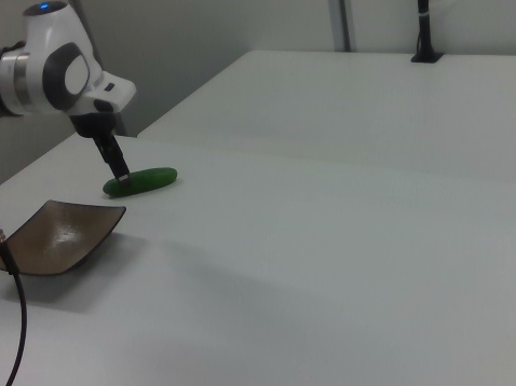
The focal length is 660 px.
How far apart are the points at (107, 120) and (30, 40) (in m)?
0.20
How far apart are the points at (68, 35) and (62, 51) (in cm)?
3.9
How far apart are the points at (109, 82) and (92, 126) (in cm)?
8.4
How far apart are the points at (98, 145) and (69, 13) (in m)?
0.25
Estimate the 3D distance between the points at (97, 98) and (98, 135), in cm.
8.6
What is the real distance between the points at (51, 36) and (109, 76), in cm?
14.3
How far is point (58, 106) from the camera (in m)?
0.98
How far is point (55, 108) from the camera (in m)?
0.98
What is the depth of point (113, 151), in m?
1.13
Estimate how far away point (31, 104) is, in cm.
97.4
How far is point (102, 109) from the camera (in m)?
1.09
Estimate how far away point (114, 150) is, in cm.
113.2
